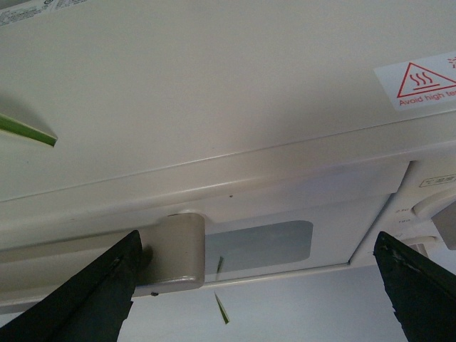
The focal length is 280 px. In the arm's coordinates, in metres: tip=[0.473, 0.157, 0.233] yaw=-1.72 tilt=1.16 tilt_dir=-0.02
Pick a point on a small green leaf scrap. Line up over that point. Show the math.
Small green leaf scrap: at (10, 125)
Spot straight below the gripper: (290, 319)
Offset right in the picture ≈ -0.097 m
Offset up in the picture ≈ 0.047 m
Picture right, in the arm's axes = (cos(yaw), sin(yaw)) = (cos(-1.72), sin(-1.72)) = (-0.149, -0.989)
Picture up, in the arm's axes = (-sin(yaw), cos(yaw)) = (0.989, -0.149)
Move = offset right × picture right + offset up × picture up = -0.097 × (-0.149, -0.989) + 0.047 × (0.989, -0.149) = (0.061, 0.089) m
Target = tip + move = (0.473, 0.157) + (0.061, 0.089) = (0.534, 0.246) m
Distance to move = √(0.061² + 0.089²) = 0.108 m
Already lined up (within 0.02 m)? 0.108 ≥ 0.02, so no
